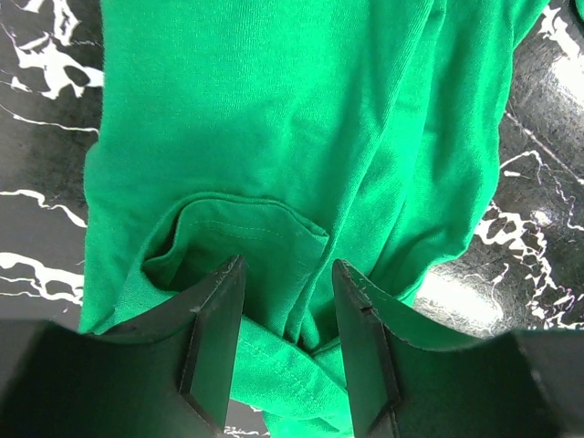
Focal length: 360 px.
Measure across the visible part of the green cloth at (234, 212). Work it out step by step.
True span: about 18.8 cm
Edge pixels: (88, 207), (478, 221)
Span in the image = sqrt((478 - 88)^2 + (221 - 207)^2) = 390 px
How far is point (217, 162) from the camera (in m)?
0.142
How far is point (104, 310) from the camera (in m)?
0.174
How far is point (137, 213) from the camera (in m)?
0.151
